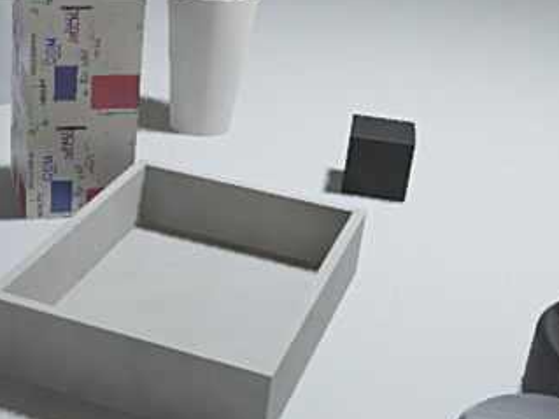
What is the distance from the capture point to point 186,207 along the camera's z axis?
666 millimetres

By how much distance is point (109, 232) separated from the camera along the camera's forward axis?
62.7 centimetres

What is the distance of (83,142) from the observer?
657mm

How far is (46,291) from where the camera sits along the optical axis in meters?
0.556

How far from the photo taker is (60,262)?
56.5 cm
